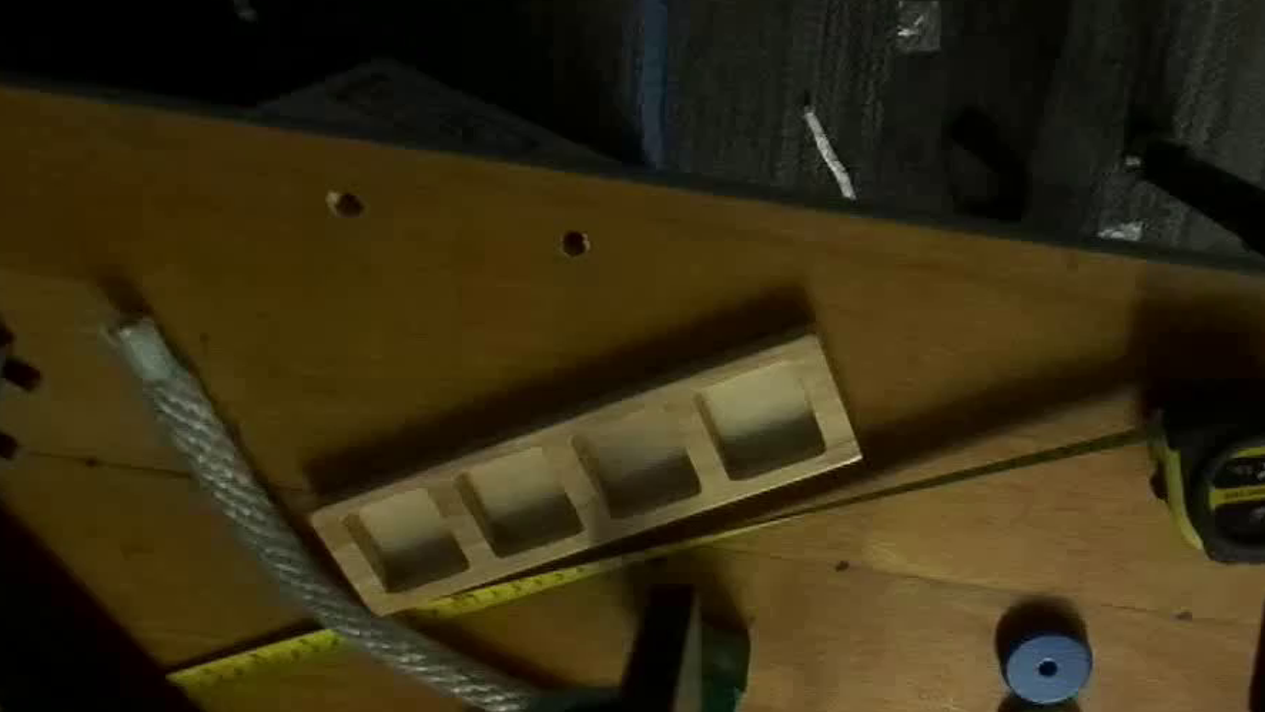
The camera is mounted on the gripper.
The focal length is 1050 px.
Would tapping the blue disc from the left move it closer to the middle of the image?
(A) no (B) yes
(A)

To shove the blue disc toward the middle of the image, which side of it do you press on, right or left?
(A) right (B) left
(A)

